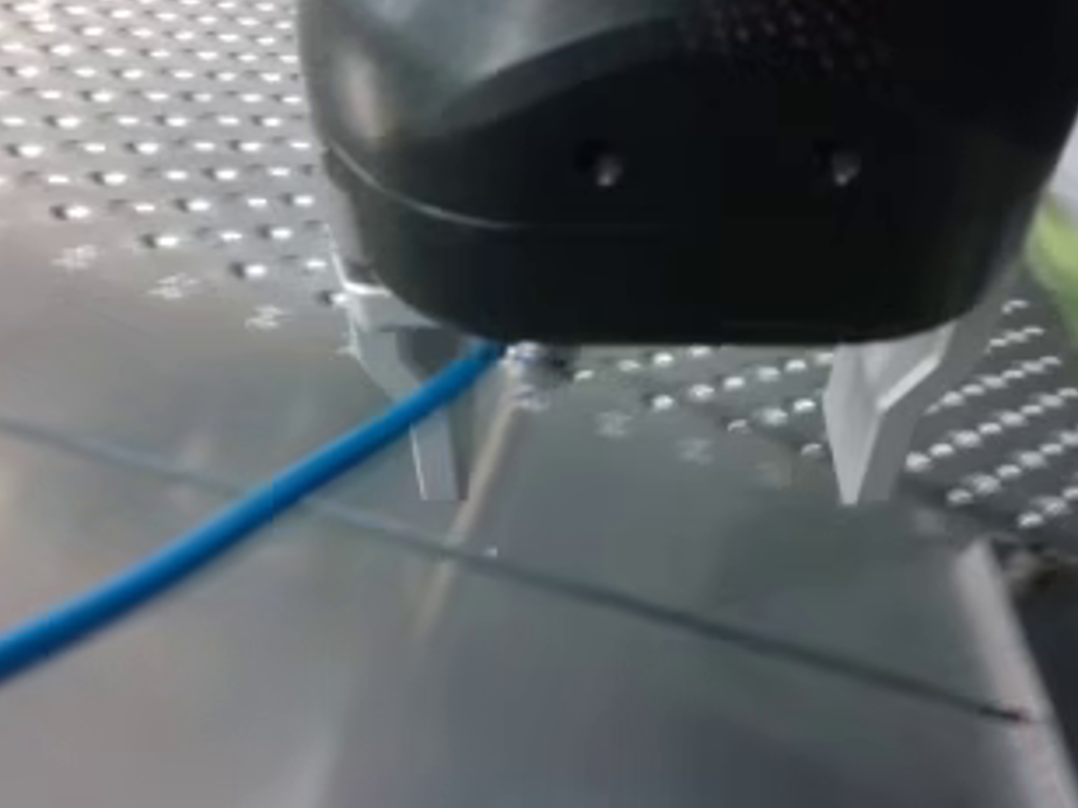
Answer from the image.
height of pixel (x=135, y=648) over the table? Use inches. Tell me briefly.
Its height is 0.0 inches.
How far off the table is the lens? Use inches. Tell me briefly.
It's 5.1 inches up.
